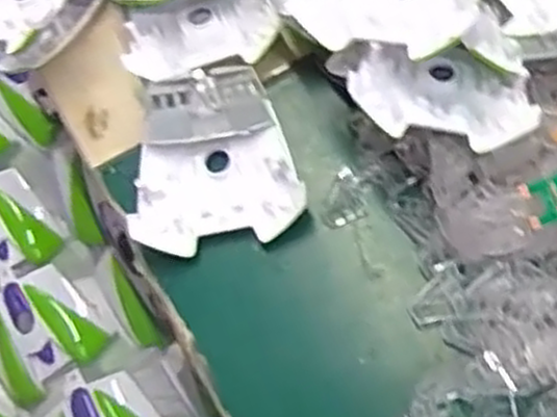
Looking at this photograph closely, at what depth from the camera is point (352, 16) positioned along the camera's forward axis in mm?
436

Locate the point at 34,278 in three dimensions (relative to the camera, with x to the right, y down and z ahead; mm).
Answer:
(-197, 56, 686)

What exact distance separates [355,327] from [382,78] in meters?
0.14

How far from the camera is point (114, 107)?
0.54 m

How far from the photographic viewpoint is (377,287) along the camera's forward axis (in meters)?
0.47

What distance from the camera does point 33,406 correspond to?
0.67 meters

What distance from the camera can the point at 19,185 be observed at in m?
0.72

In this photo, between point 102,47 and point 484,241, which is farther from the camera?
point 102,47

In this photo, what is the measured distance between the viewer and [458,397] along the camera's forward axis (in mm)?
428

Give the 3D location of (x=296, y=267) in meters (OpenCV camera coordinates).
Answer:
(0.011, 0.035, 0.480)

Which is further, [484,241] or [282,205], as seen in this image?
[282,205]

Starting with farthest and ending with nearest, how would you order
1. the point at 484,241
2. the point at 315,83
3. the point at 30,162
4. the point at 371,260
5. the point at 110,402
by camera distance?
1. the point at 30,162
2. the point at 110,402
3. the point at 315,83
4. the point at 371,260
5. the point at 484,241

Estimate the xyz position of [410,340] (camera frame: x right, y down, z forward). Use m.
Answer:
(0.076, 0.076, 0.452)

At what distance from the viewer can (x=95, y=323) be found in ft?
2.21

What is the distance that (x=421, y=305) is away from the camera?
45.6 cm

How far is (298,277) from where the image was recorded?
478mm

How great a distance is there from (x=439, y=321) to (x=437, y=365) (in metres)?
0.02

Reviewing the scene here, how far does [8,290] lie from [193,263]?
26.1 cm

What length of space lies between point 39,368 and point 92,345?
4.3 cm

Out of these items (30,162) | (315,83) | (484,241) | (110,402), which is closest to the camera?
(484,241)

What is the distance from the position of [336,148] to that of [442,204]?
0.09 meters

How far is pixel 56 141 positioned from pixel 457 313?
16.93 inches

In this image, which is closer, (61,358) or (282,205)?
(282,205)
